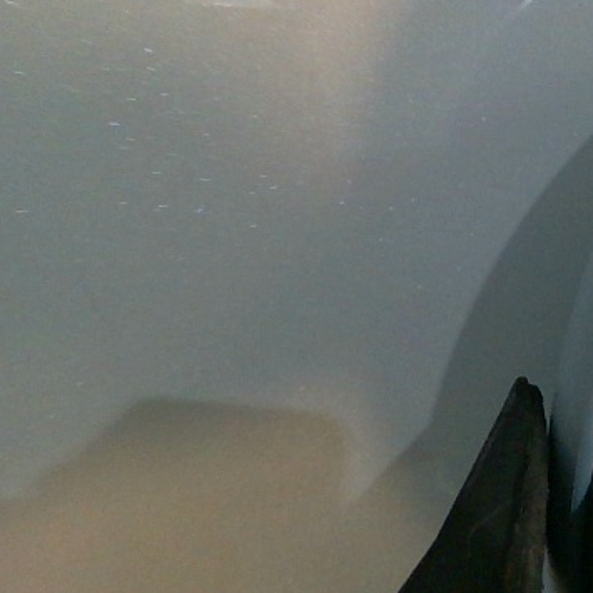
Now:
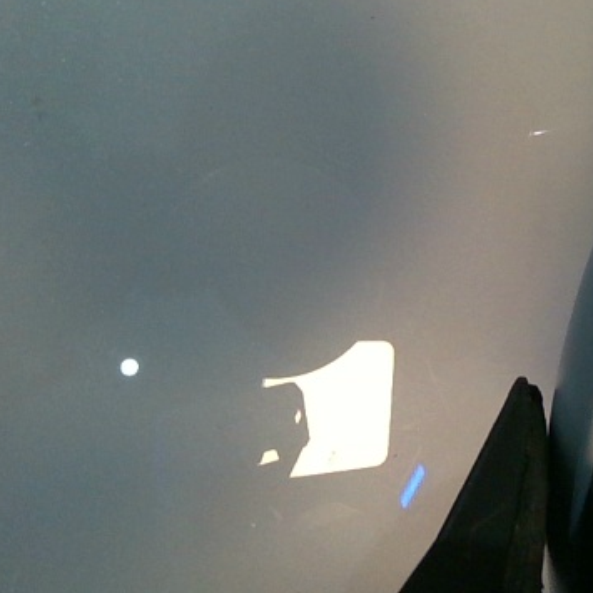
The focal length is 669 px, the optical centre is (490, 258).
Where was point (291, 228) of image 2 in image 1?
out of view
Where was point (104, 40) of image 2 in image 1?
out of view
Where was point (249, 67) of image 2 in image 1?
out of view
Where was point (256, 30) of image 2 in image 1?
out of view
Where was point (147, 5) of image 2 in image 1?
out of view
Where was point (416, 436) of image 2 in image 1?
out of view
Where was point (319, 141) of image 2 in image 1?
out of view
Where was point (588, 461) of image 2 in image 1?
on the gripper
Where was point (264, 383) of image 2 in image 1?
out of view
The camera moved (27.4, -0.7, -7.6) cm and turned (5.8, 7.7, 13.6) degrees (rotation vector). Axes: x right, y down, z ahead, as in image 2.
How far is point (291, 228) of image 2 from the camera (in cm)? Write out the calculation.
Match in image 1: out of view, so can't triangulate
Depth: about 32.3 cm
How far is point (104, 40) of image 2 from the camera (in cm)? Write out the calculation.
Match in image 1: out of view, so can't triangulate
Depth: about 28.1 cm
